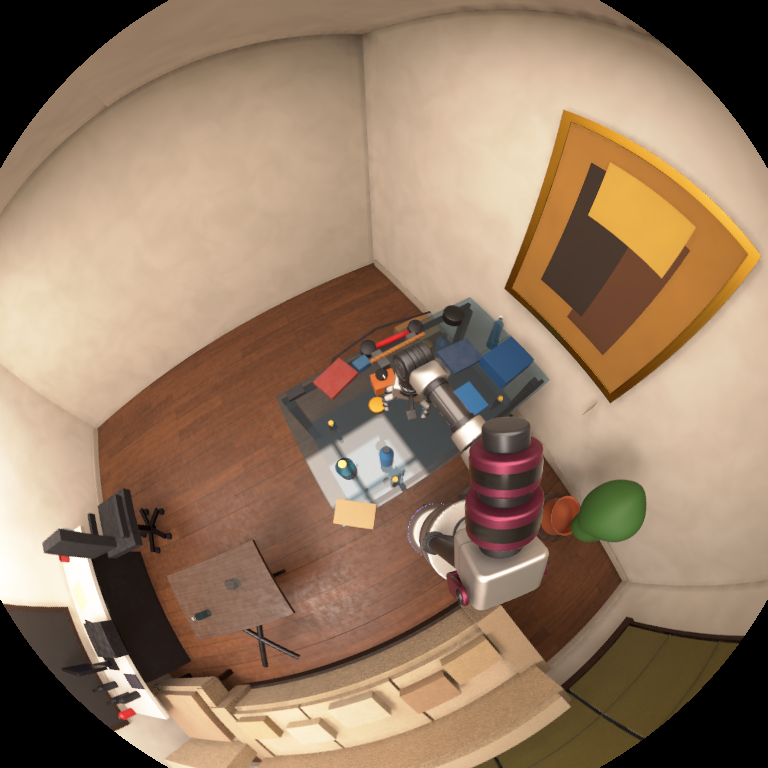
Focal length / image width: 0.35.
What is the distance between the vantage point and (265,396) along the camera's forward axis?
2.33m

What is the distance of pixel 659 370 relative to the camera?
0.81 meters

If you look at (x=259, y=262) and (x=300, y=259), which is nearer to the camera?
(x=259, y=262)

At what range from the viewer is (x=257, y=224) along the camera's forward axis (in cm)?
196.6

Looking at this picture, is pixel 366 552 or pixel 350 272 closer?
pixel 366 552

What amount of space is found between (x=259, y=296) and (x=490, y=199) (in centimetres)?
246.4

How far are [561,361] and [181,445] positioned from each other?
10.962 feet

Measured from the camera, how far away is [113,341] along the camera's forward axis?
171.2cm

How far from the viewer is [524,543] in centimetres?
24.1

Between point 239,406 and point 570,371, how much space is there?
2742mm

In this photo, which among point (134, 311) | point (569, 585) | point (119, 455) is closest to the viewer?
point (569, 585)

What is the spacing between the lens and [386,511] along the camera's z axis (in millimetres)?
1860

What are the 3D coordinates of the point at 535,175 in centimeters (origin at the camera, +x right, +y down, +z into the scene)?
(78.2, -107.6, 90.9)

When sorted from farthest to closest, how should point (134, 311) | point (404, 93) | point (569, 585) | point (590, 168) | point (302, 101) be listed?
point (134, 311) > point (569, 585) > point (302, 101) > point (404, 93) > point (590, 168)

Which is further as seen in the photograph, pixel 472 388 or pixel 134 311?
pixel 134 311

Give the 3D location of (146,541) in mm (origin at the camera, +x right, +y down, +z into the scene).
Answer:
(-2414, 1601, 1570)

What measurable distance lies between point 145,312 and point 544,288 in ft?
10.99

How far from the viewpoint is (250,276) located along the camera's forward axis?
2.37 m

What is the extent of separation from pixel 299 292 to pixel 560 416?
2960mm

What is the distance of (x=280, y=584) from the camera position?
1.56 metres

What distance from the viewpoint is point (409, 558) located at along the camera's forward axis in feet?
5.52

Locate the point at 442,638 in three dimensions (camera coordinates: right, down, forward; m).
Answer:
(0.370, 1.610, 1.098)

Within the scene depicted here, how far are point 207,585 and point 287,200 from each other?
312.9 centimetres
